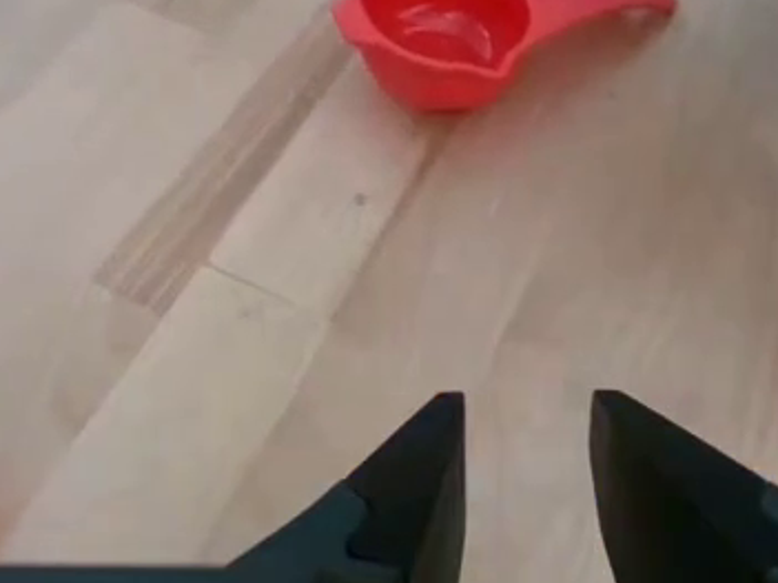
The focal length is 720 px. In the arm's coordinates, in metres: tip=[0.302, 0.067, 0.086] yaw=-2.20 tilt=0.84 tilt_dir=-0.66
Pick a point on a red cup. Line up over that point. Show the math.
Red cup: at (453, 27)
Where the gripper would land: (481, 528)
Gap right in the picture ≈ -0.009 m
Gap up in the picture ≈ 0.168 m
Picture right, in the arm's axes = (cos(yaw), sin(yaw)) = (cos(-2.20), sin(-2.20)) = (-0.589, -0.808)
Picture up, in the arm's axes = (-sin(yaw), cos(yaw)) = (0.808, -0.589)
Move = gap right × picture right + gap up × picture up = -0.009 × (-0.589, -0.808) + 0.168 × (0.808, -0.589) = (0.141, -0.092) m
Goal = tip + move = (0.302, 0.067) + (0.141, -0.092) = (0.443, -0.025) m
Distance to move = √(0.141² + (-0.092)²) = 0.168 m
Lined up already (within 0.02 m)? 0.168 ≥ 0.02, so no
